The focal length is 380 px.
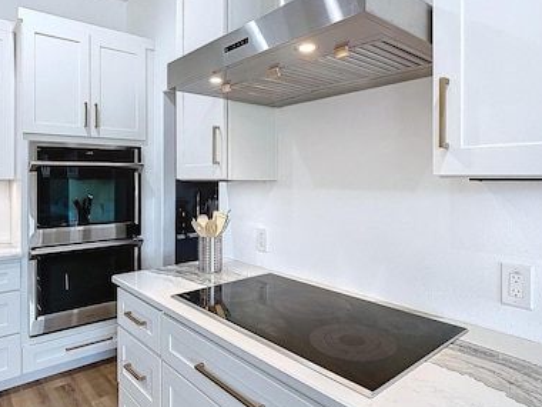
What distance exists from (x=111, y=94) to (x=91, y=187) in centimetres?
68

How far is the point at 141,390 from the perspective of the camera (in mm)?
1624

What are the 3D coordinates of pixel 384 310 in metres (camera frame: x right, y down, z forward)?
(0.38, 0.35, 1.33)

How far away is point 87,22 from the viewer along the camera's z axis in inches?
122

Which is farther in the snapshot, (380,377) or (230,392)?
(230,392)

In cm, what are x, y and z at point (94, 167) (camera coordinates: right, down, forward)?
(-118, -25, 255)

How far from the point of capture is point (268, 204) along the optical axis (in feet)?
6.32

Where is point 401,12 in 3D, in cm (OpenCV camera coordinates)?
(31, -45, 87)

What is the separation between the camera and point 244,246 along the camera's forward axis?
209 centimetres

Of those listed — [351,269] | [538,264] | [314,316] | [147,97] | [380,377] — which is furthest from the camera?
[147,97]

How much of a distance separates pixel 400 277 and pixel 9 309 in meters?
2.34

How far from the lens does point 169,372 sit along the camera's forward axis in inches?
56.2

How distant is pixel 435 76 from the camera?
92 cm

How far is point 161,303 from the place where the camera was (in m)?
1.44

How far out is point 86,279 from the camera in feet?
8.59

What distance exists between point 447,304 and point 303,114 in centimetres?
95

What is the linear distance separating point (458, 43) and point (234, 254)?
158 centimetres

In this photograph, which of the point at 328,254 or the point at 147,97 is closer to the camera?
the point at 328,254

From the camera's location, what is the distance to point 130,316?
1.66 m

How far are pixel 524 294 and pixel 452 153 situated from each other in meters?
0.49

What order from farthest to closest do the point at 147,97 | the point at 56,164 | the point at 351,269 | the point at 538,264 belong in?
1. the point at 147,97
2. the point at 56,164
3. the point at 351,269
4. the point at 538,264

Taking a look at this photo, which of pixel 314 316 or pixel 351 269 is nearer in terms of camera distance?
pixel 314 316

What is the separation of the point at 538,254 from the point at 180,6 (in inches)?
68.6
